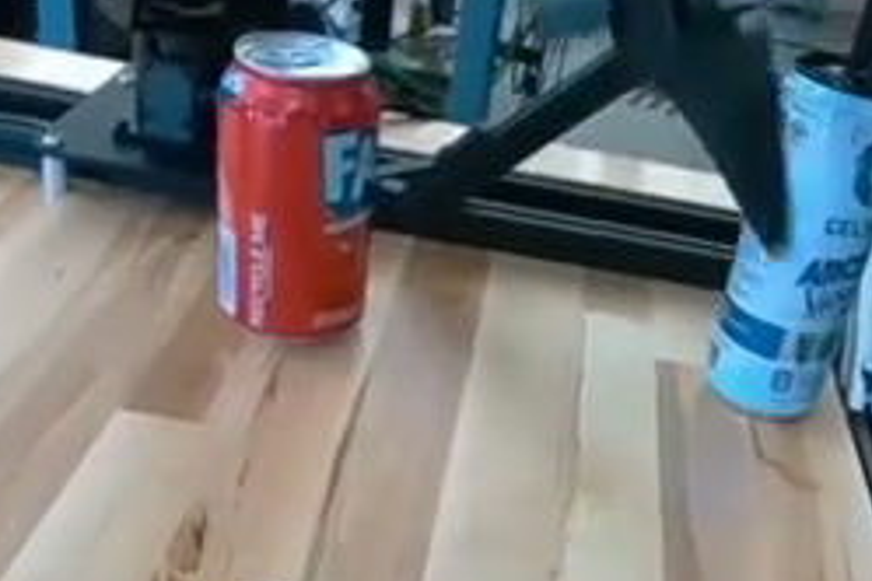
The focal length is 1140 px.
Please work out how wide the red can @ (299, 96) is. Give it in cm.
The red can @ (299, 96): about 6.3 centimeters.
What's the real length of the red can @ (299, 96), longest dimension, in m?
That's around 0.130 meters.
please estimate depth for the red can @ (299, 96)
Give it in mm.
Close to 450 millimeters.
